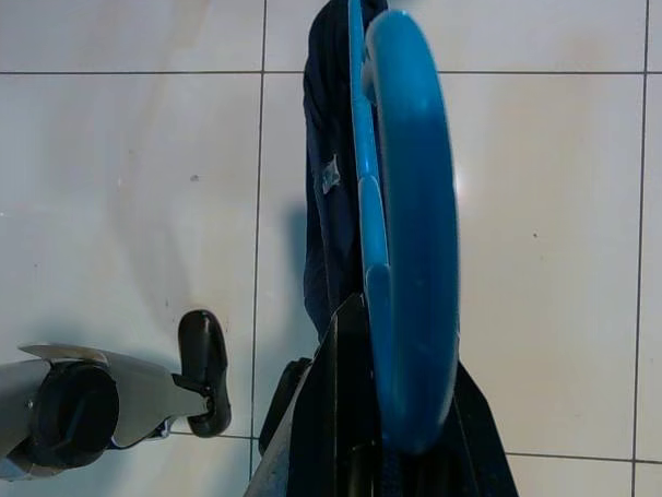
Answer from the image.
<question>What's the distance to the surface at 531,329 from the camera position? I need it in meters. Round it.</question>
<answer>0.66 m</answer>
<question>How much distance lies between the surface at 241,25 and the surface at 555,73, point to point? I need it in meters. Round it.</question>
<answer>0.49 m</answer>
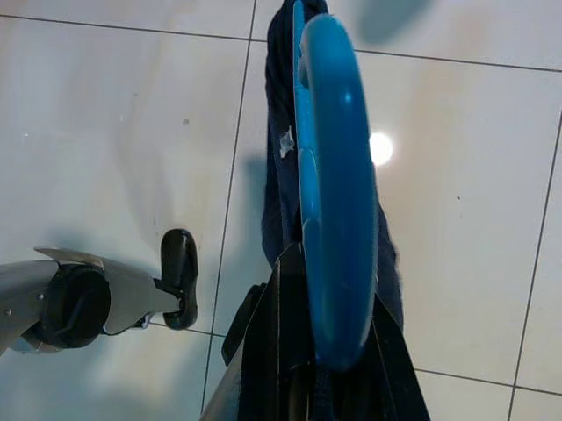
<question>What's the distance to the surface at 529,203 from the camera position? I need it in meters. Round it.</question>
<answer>0.63 m</answer>
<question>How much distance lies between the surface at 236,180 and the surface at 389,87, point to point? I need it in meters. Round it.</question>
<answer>0.33 m</answer>
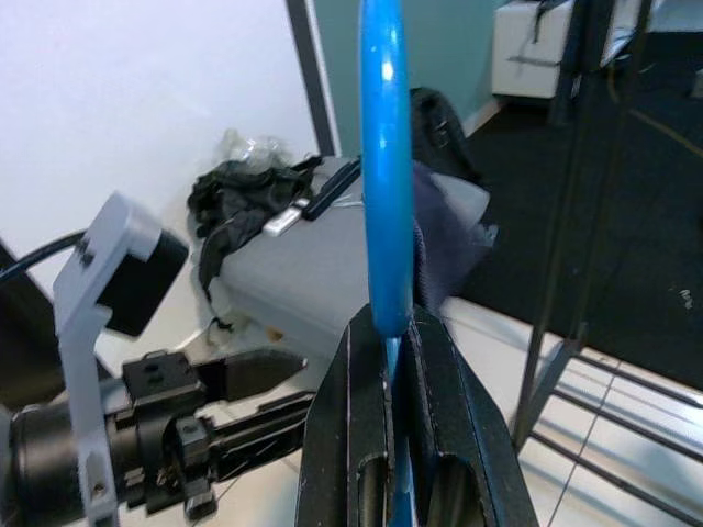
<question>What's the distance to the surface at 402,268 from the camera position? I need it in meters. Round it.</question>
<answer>0.07 m</answer>
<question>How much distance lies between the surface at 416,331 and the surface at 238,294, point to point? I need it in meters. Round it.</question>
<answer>0.92 m</answer>
